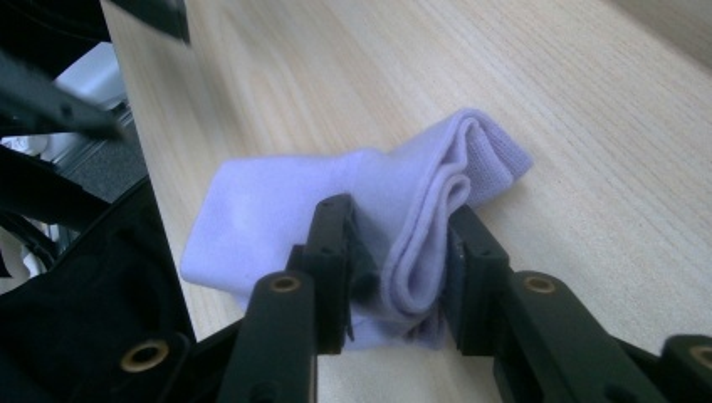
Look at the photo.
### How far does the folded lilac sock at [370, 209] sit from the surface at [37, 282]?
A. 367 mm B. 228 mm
A. 367 mm

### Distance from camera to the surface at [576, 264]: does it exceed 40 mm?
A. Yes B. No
A. Yes

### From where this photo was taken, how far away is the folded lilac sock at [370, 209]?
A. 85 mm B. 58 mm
A. 85 mm

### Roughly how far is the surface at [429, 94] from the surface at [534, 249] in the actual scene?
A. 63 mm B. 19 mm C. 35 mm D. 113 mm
A. 63 mm

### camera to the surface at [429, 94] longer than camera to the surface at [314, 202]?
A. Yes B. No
A. Yes

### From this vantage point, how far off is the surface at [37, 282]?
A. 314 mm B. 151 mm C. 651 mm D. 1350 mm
A. 314 mm

